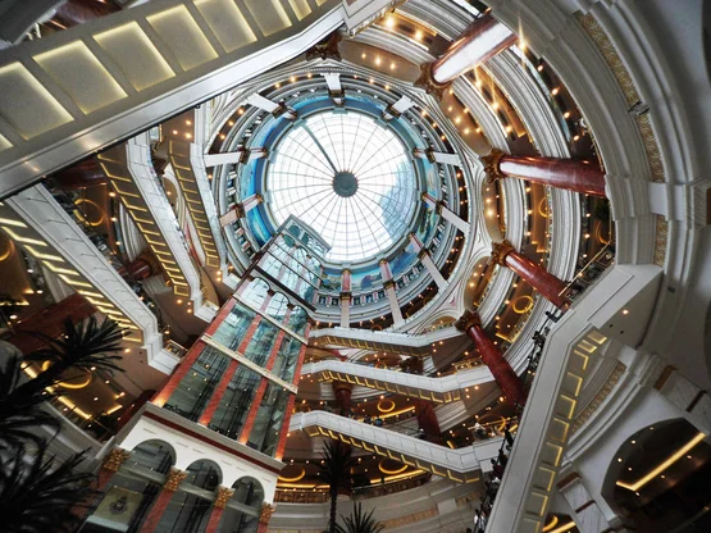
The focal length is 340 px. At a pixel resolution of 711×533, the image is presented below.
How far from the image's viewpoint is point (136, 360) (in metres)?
16.3

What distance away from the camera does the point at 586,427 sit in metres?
12.0

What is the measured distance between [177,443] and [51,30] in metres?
16.0

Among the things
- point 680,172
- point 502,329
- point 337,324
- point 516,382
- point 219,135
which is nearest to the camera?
point 680,172

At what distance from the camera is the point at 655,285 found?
9.20m

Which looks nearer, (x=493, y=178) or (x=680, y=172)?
(x=680, y=172)

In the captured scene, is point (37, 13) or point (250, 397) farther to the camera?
point (250, 397)

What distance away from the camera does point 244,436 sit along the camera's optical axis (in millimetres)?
15562

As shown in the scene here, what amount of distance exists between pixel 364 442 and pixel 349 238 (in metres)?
33.5

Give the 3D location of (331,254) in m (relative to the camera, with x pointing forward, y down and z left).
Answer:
(48.11, -1.70, 3.44)

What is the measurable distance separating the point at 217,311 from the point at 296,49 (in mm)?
18461

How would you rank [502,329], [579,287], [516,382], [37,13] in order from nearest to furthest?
[37,13] < [579,287] < [516,382] < [502,329]

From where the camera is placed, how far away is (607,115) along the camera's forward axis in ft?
29.7

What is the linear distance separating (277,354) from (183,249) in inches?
349

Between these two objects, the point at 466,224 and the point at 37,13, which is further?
the point at 466,224

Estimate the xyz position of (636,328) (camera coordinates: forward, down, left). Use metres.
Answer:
(9.72, 1.76, -7.93)

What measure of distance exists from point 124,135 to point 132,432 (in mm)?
12148

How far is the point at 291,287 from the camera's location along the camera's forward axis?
32.0m

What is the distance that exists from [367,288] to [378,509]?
86.4ft

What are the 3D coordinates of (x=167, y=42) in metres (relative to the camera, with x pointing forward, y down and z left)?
(5.53, -3.63, 3.06)

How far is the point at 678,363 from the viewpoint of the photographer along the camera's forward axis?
9772mm

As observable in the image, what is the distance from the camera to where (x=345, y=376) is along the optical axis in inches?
935

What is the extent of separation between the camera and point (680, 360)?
31.9ft
